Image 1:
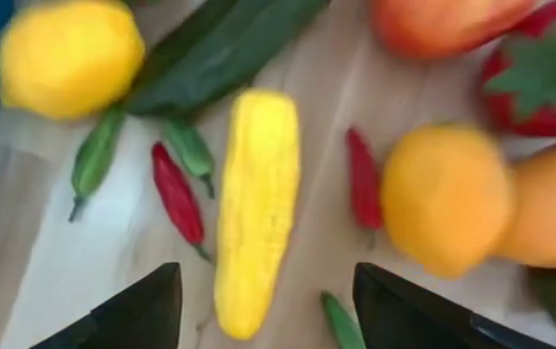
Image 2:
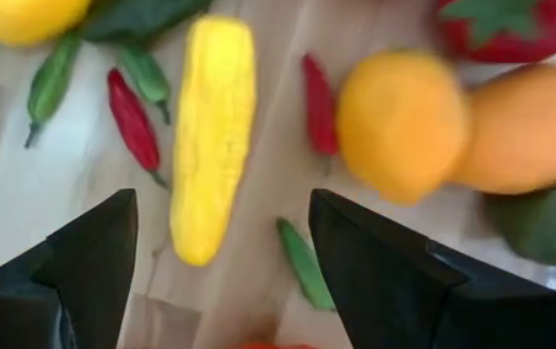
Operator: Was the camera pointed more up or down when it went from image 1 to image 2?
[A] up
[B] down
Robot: B
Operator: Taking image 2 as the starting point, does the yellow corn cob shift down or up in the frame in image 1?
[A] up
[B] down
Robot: B
